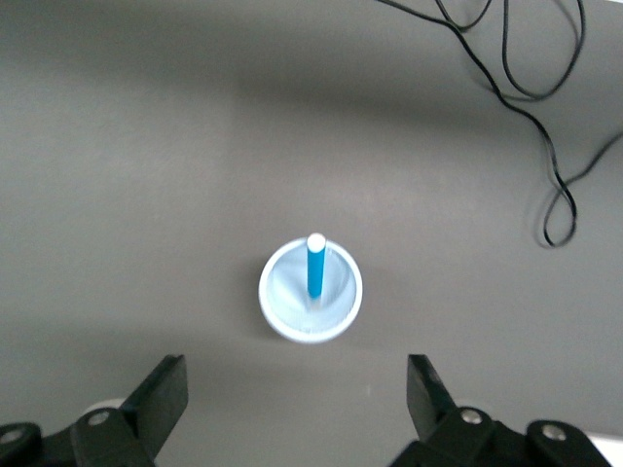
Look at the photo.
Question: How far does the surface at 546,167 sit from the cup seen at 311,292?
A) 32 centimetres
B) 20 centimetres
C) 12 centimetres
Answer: A)

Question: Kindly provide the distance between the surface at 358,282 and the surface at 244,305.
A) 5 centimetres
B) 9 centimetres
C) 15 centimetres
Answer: C)

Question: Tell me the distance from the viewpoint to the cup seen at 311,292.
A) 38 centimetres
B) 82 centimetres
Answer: A)

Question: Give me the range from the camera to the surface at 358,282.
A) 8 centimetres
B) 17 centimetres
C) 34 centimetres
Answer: C)

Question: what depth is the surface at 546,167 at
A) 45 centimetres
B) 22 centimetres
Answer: A)

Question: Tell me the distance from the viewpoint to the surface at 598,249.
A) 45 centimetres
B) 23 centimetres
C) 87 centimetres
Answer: A)

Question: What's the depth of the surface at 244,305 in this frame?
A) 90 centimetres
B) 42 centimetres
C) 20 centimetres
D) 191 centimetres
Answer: B)

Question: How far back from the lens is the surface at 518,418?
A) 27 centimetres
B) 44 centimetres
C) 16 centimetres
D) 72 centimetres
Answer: B)

